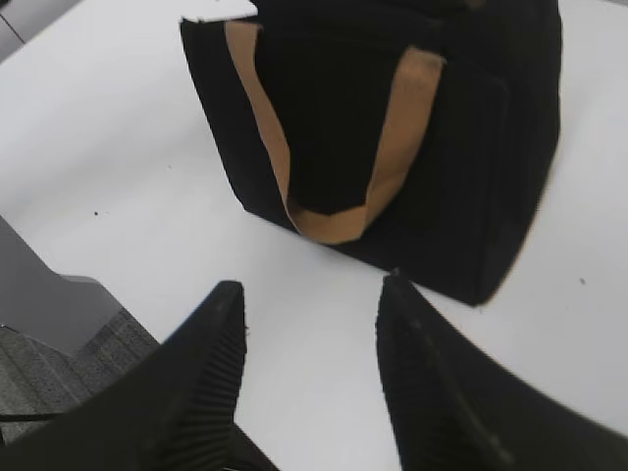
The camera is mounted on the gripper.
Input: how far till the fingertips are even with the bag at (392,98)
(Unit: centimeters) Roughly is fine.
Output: 19 cm.
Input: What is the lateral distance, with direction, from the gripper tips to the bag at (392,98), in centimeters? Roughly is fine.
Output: Right 5 cm.
